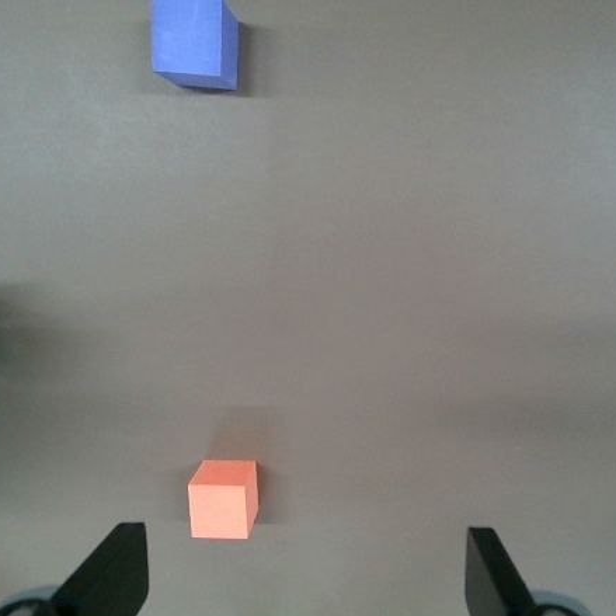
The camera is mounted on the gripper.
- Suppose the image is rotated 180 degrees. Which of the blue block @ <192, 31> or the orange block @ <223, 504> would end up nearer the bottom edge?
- The blue block.
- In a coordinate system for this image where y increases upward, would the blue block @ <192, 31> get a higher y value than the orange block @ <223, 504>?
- Yes.
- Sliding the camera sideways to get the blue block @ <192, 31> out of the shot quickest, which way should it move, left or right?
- Right.
